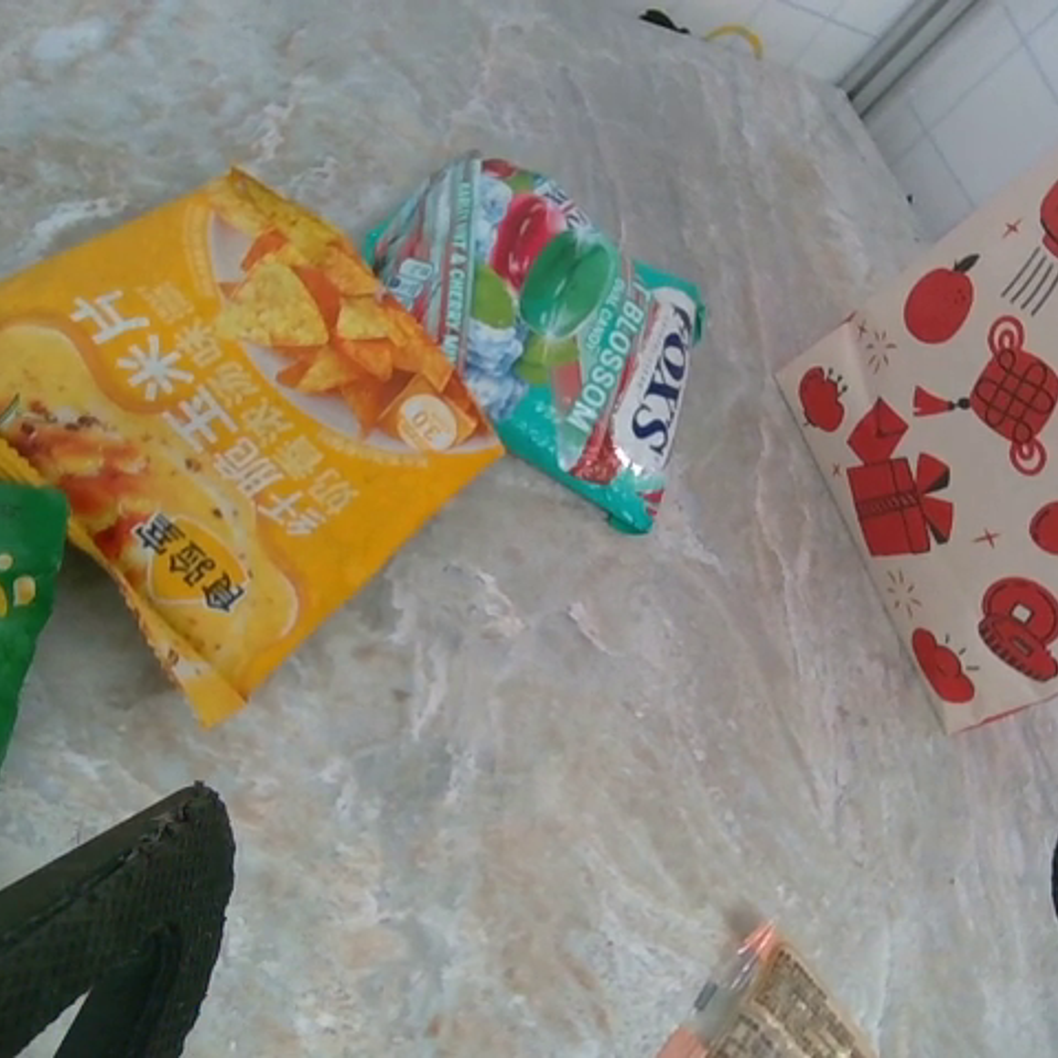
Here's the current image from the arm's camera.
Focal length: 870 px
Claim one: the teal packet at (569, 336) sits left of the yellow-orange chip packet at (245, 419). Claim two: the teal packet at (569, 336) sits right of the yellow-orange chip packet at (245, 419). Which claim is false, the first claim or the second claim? the first claim
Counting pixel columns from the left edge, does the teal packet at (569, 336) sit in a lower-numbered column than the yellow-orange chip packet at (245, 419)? no
